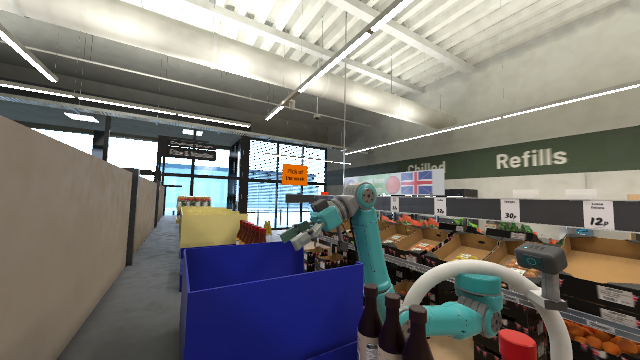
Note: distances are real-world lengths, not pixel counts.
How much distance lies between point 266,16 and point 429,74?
4970 mm

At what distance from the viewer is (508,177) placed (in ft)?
19.226

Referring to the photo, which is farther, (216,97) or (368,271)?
(216,97)

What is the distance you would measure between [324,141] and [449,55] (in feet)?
25.881

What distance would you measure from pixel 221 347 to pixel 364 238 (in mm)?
411

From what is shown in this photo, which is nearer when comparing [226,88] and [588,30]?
[588,30]

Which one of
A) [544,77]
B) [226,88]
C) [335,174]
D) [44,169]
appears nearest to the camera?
[44,169]

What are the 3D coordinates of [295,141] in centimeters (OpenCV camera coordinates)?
(-88.5, -139.1, 848.0)

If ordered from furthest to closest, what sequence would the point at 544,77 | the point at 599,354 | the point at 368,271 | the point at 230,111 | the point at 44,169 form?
1. the point at 230,111
2. the point at 544,77
3. the point at 599,354
4. the point at 368,271
5. the point at 44,169

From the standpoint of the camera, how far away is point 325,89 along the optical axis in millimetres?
4753

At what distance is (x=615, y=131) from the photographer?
4.447 meters

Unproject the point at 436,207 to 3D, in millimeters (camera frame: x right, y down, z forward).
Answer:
(1429, 337, 2879)

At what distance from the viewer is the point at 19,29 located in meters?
5.732

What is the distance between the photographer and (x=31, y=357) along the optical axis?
1.122 ft

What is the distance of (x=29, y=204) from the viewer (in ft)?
1.033

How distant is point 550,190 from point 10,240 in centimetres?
734.1

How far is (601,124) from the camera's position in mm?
4603

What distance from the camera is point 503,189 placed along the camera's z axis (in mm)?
5937

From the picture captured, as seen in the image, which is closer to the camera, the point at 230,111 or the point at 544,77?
the point at 544,77

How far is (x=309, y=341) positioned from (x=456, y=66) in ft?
25.613

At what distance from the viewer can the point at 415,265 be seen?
2287 mm

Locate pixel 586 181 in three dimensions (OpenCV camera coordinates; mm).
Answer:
(5360, 30, 4722)

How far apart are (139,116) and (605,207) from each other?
809.3 cm
